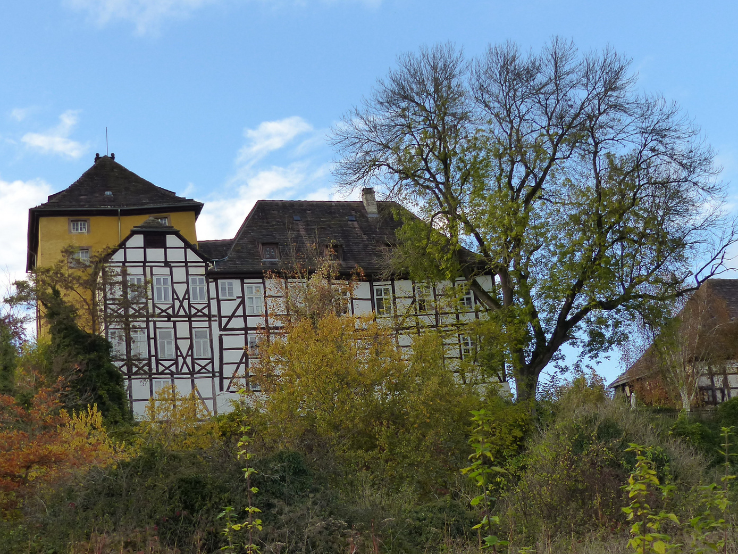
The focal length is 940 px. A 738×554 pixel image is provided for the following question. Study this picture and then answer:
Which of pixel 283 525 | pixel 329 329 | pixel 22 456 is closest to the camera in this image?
pixel 283 525

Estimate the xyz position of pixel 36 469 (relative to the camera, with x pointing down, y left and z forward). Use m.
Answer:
(3.17, 5.46, 15.25)

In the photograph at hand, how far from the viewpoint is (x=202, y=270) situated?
3417 centimetres

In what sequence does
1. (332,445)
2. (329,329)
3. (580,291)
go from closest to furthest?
(332,445) < (329,329) < (580,291)

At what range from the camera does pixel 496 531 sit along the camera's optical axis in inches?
504

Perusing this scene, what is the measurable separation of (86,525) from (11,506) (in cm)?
338

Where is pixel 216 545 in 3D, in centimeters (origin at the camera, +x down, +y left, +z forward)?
(341, 194, 1188)

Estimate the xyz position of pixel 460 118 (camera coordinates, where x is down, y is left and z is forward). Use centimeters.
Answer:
(-500, -288, 2996)

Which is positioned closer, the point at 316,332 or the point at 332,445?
the point at 332,445

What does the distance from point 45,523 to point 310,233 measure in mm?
25285

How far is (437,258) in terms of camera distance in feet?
96.3

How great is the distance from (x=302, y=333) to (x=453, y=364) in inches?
254

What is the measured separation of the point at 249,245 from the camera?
35.4 meters

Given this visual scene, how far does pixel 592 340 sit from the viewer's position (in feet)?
95.0

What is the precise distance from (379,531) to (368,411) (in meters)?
8.57

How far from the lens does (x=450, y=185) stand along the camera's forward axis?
30.1m

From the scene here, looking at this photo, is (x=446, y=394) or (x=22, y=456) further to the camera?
(x=446, y=394)

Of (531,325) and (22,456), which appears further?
(531,325)

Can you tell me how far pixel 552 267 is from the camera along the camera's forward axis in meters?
28.3

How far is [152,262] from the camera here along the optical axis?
33657mm

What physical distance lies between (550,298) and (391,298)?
693 centimetres

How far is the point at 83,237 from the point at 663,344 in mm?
22590

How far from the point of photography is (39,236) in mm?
37483
